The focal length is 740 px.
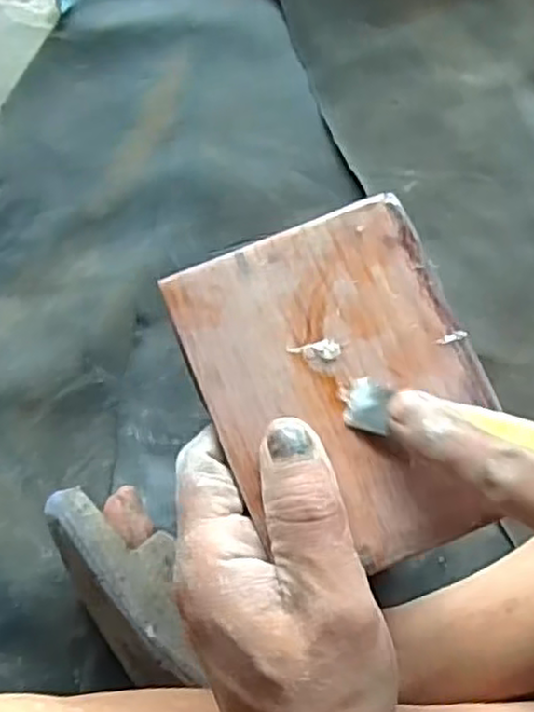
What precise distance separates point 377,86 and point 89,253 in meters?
0.25

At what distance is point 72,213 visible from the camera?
55.3 cm

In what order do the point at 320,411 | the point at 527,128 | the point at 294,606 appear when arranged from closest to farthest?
1. the point at 294,606
2. the point at 320,411
3. the point at 527,128

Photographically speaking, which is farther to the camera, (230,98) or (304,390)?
(230,98)

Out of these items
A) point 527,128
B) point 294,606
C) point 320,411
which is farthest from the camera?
point 527,128

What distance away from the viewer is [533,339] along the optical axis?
0.52 meters

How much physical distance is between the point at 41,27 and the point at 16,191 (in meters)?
0.15

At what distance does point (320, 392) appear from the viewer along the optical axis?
10.13 inches

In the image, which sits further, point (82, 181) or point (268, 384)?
point (82, 181)

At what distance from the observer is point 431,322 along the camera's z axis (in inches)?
10.40

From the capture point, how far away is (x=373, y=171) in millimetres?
558

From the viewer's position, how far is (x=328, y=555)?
0.730 ft

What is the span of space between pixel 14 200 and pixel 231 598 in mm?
425

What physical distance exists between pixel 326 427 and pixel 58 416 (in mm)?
308

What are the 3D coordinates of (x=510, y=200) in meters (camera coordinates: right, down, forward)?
(0.176, -0.112, 0.545)

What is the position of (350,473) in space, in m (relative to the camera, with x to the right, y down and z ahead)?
(0.028, 0.040, 0.250)

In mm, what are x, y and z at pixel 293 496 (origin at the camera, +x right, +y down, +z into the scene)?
(8, 44, 231)

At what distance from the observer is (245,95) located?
573mm

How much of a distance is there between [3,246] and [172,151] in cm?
14.3

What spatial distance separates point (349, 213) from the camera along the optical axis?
27.4cm

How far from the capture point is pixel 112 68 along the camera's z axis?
23.01 inches

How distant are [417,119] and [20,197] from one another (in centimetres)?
30.0

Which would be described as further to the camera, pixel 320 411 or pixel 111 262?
pixel 111 262
